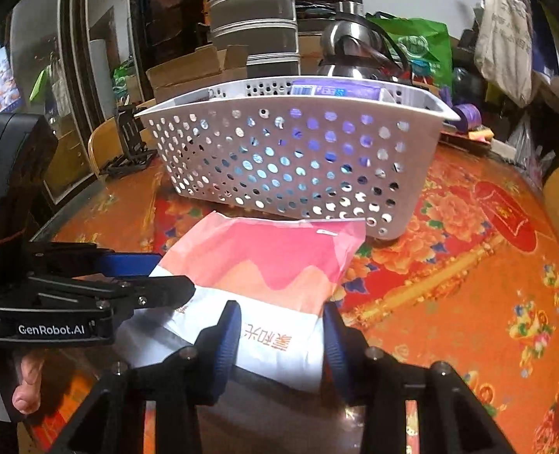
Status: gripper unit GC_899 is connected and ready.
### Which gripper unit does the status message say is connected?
The connected gripper unit is GC_899.

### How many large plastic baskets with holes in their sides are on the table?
Just one

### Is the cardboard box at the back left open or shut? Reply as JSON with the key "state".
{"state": "open"}

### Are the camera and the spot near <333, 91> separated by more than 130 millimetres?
yes

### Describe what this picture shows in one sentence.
A black gripper reaches towards a pink, orange and white soft packet on a table with a flowery covering, with a pale perforated basket and household clutter behind it.

